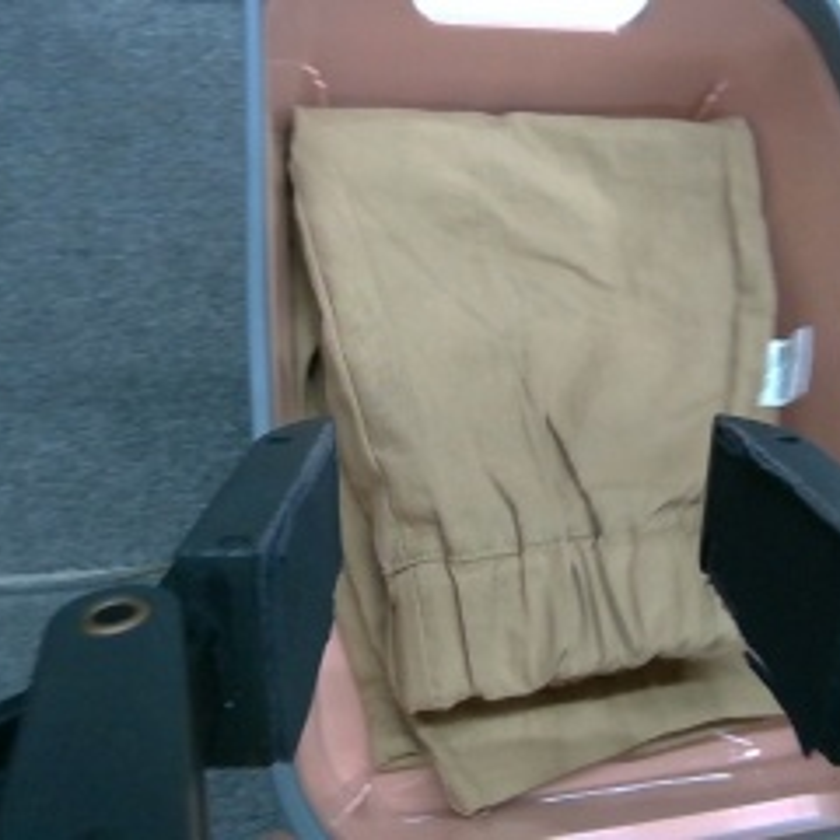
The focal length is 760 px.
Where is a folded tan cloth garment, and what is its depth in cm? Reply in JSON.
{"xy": [533, 404], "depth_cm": 25.4}
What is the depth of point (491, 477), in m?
0.23
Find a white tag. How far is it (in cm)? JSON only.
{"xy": [789, 369], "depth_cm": 26.8}
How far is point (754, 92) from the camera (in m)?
0.29
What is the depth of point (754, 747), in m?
0.24
